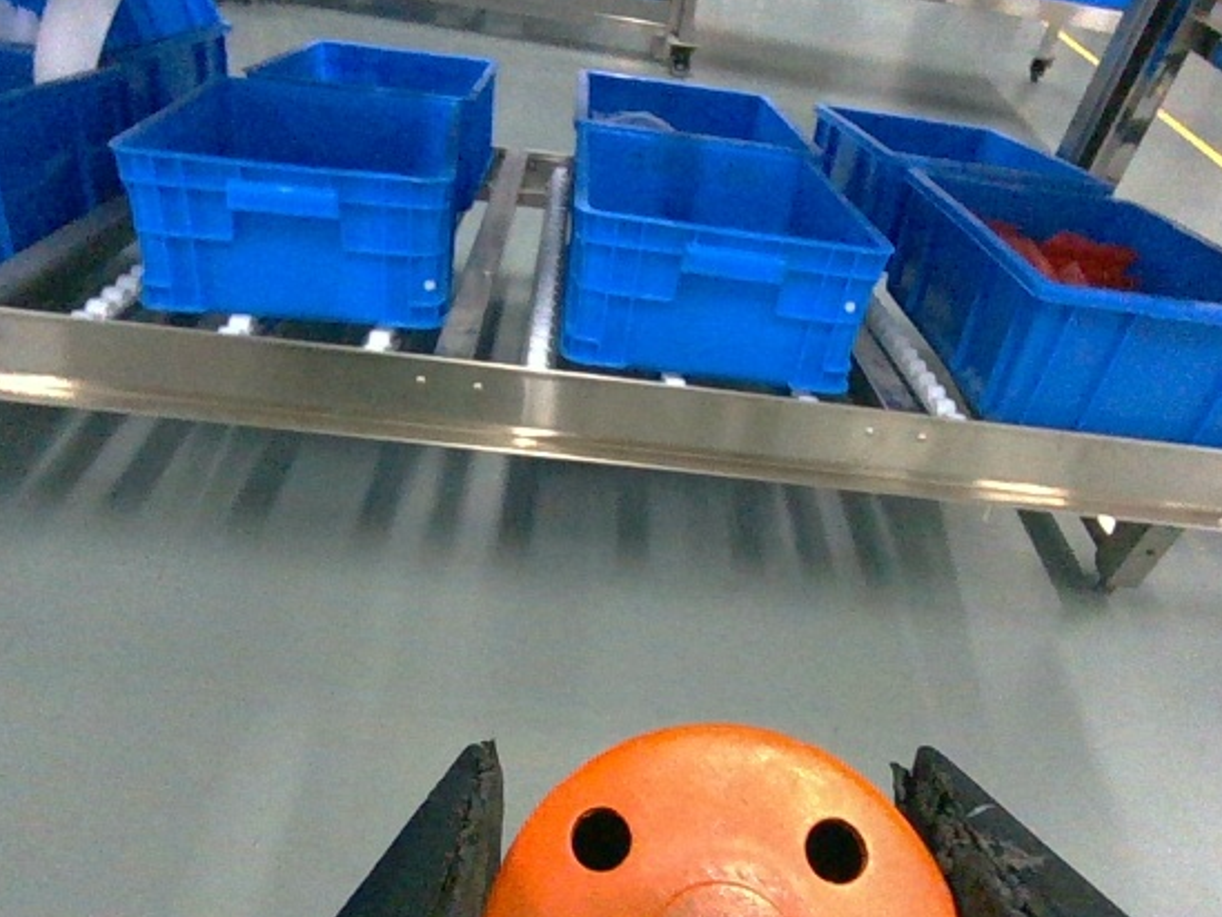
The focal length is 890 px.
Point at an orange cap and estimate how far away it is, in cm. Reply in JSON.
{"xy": [713, 891], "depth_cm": 7.3}
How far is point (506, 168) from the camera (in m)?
1.52
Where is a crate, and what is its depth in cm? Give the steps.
Location: (724, 263)
Endpoints: (572, 241), (877, 279)
Span in the image = √((877 − 572)² + (279 − 241)²) = 307 px
Real span ≈ 31.2 cm
Depth = focal length × real span / span in the image = 890 × 31.2 / 307 = 90.4 cm
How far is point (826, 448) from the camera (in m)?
0.96
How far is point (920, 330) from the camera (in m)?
1.19
